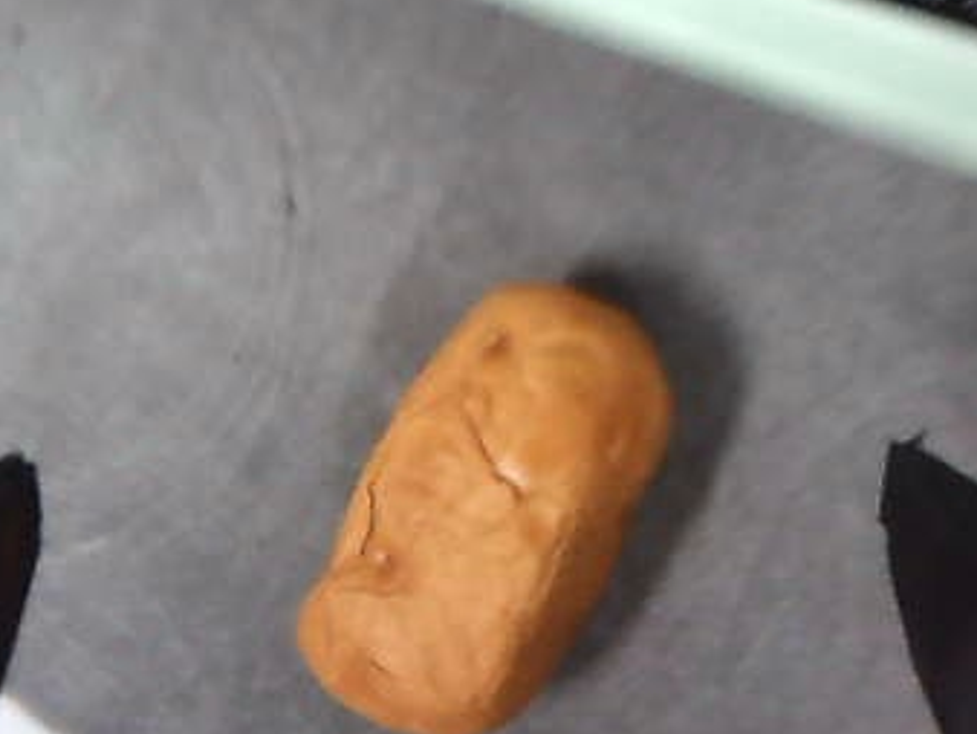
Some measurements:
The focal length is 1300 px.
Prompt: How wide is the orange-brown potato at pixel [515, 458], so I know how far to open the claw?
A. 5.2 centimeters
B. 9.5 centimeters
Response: A.

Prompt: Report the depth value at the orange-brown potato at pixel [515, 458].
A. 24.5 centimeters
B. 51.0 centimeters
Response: A.

